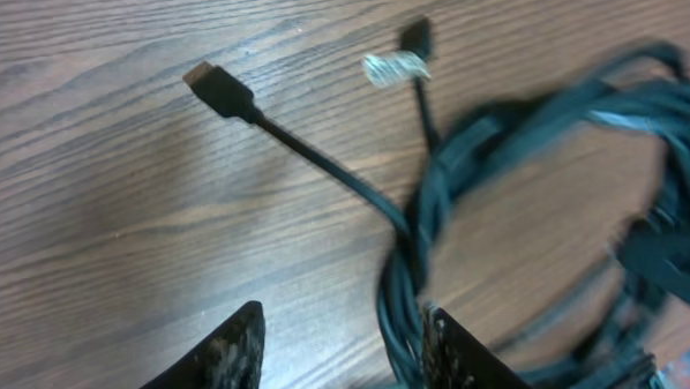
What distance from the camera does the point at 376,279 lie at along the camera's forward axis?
35.1 centimetres

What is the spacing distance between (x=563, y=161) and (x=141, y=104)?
41.5 cm

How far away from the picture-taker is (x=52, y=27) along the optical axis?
0.24m

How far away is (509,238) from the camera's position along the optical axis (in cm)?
40.0

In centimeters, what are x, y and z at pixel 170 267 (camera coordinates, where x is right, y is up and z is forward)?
(-13.3, -5.5, 28.7)

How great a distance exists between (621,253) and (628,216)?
1.327ft

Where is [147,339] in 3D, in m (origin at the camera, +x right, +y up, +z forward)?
(-0.152, -0.112, 0.289)

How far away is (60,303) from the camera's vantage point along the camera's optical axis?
26.5 centimetres

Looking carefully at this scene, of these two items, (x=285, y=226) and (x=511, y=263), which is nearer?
(x=285, y=226)

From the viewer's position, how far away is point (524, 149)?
1.275 ft

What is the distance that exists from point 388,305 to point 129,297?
215 millimetres

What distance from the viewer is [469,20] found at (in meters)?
0.34

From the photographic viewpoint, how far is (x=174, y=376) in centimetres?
5.9

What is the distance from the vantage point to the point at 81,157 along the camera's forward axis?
25.6cm

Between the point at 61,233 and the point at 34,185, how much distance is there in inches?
1.43

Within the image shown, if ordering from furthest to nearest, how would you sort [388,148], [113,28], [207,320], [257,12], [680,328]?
[680,328]
[388,148]
[207,320]
[257,12]
[113,28]

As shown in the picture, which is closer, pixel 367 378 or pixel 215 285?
pixel 215 285

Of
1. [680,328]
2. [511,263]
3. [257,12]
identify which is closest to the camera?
[257,12]

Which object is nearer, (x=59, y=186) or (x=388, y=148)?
(x=59, y=186)

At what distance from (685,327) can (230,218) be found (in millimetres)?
669

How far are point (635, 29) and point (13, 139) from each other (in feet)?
1.96

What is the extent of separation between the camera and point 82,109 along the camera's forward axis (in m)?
0.25

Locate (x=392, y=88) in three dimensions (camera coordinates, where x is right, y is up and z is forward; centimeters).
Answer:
(4.2, 9.3, 32.8)
